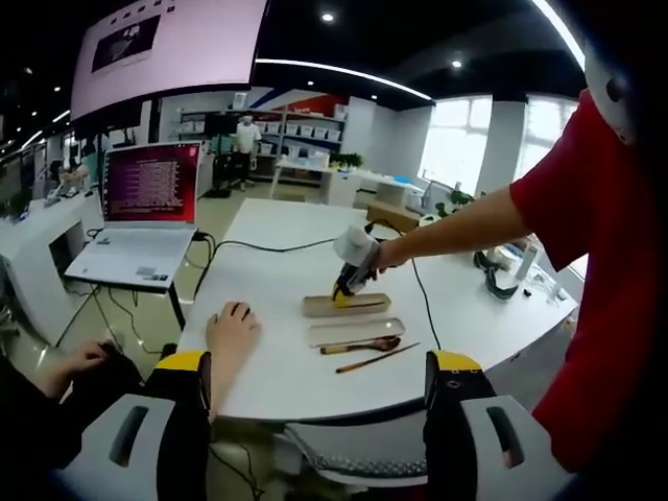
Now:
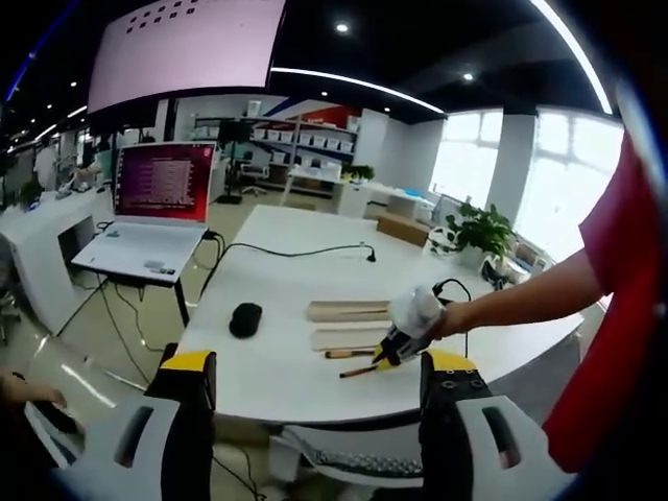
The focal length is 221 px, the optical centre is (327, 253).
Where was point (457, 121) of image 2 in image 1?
[446, 108]
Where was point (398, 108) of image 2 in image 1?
[385, 95]
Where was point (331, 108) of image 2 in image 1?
[317, 97]
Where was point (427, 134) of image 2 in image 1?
[415, 121]
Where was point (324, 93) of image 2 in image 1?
[310, 82]
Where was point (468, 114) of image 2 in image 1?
[456, 100]
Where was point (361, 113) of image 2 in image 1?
[348, 101]
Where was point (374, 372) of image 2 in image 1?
[369, 366]
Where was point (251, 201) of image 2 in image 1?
[239, 195]
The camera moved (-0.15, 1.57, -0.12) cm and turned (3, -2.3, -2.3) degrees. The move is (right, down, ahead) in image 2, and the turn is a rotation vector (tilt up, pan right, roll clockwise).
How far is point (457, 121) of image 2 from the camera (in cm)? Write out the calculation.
Match in image 1: (446, 108)
Lens distortion: too large to triangulate
Depth ≈ 349.2 cm
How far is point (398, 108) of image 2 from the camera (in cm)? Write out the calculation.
Match in image 1: (385, 95)
Lens distortion: too large to triangulate
Depth ≈ 521.4 cm
